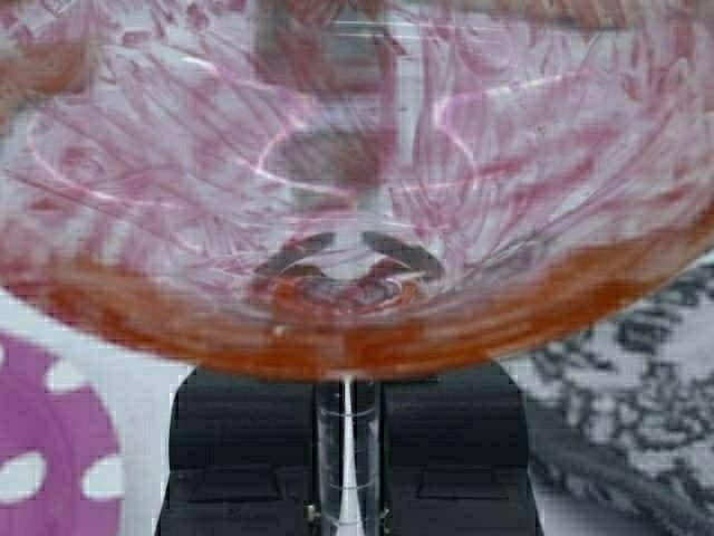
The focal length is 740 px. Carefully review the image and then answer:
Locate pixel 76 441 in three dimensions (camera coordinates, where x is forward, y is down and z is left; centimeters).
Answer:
(21.6, 4.5, 8.3)

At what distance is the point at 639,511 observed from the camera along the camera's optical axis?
0.192 metres

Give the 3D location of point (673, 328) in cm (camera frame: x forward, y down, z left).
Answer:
(26.0, 1.4, -11.0)

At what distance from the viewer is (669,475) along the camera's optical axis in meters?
0.202

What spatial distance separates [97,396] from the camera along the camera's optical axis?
231 millimetres

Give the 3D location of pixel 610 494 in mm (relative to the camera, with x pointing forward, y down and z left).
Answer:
(197, 55, -67)

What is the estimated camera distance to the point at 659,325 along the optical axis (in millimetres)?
263

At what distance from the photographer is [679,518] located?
18.9 centimetres

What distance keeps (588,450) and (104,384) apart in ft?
0.500

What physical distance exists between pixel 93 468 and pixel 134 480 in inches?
0.50

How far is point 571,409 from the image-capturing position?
0.739 ft

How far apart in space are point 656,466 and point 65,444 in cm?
16.8

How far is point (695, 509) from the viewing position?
191 millimetres

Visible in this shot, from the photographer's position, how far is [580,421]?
8.70 inches

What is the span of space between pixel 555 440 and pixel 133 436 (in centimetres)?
12.4

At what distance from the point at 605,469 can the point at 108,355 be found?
0.540 feet

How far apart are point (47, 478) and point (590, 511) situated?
14.7 centimetres

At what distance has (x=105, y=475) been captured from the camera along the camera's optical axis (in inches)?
8.10
